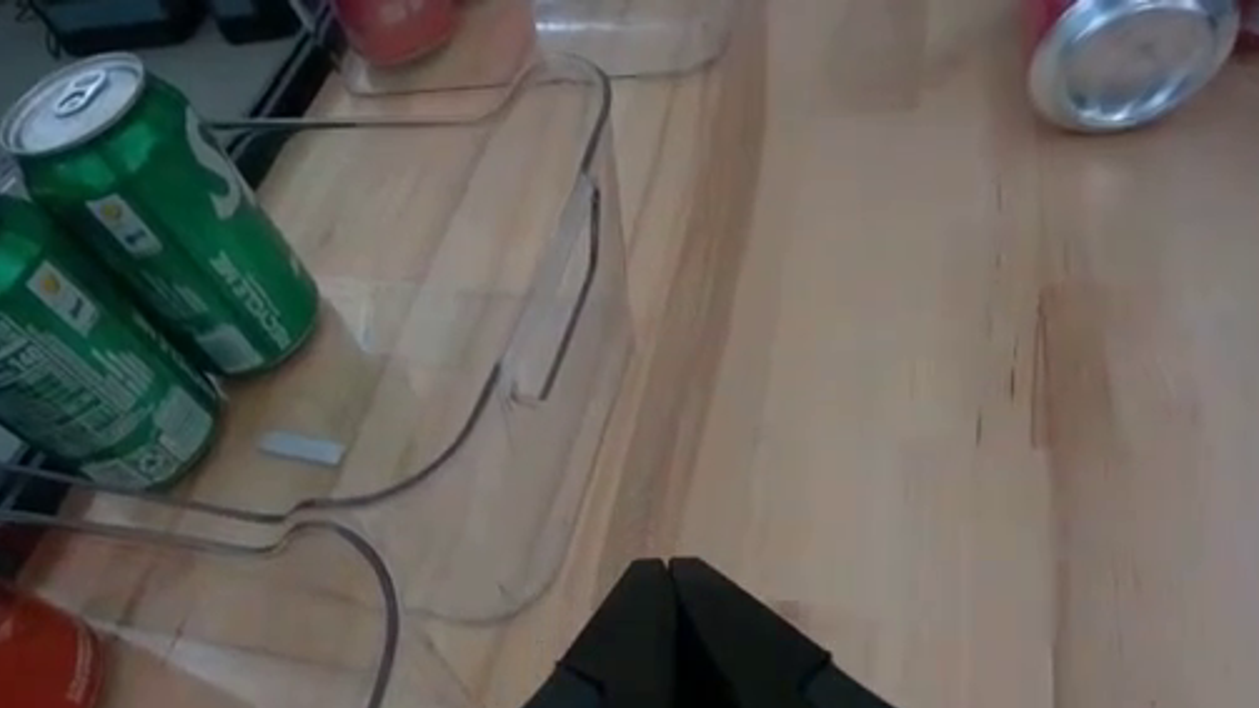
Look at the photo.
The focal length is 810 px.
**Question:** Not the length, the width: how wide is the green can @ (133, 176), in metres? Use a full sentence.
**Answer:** The estimated width of the green can @ (133, 176) is 0.058 metres.

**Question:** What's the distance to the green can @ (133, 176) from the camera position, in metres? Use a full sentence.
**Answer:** Looking through the camera, the green can @ (133, 176) is about 0.276 metres away.

